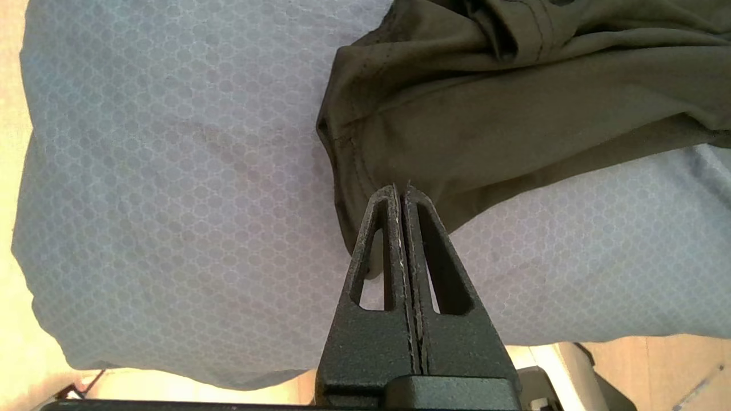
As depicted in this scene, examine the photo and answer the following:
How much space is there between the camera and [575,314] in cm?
22.5

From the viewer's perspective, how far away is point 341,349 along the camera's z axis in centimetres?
7.4

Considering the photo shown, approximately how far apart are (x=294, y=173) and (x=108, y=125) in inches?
3.71

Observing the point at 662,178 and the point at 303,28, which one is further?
the point at 662,178

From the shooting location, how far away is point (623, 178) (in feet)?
0.694

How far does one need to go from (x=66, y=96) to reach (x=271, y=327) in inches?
6.33

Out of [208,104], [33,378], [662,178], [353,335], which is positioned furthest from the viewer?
[33,378]

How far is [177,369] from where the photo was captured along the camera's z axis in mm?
231

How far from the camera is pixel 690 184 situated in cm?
21.9

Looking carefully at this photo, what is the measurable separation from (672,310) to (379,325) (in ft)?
0.825

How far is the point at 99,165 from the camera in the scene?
0.184m

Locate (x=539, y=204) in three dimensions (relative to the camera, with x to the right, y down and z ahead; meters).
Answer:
(0.098, -0.004, 0.207)

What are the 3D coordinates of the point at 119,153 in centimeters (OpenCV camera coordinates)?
(-12.2, -2.9, 18.3)

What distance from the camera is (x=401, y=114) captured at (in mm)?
164

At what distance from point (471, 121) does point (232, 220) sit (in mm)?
126

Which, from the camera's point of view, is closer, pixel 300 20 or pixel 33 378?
pixel 300 20

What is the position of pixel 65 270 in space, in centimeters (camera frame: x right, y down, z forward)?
(-16.1, 3.1, 19.9)

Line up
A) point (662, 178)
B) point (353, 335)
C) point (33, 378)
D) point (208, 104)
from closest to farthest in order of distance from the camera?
1. point (353, 335)
2. point (208, 104)
3. point (662, 178)
4. point (33, 378)

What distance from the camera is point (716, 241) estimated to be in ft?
0.751

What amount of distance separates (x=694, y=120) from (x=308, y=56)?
201mm

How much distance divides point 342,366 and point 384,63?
0.111 m

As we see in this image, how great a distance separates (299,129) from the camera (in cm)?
18.7

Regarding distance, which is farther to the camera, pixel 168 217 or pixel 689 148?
pixel 689 148
